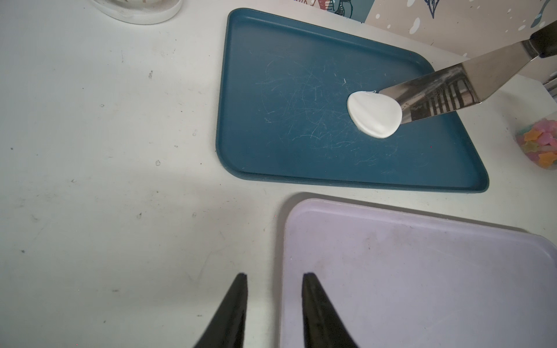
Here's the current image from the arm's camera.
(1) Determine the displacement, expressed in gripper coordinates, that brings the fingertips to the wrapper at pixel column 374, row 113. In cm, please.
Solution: Right: 13.8cm, up: 3.1cm and forward: 21.3cm
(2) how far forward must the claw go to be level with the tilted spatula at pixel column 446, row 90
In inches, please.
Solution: 8.3in
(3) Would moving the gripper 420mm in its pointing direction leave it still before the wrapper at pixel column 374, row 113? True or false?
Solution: False
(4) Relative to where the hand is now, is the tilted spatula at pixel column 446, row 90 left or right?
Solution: Right
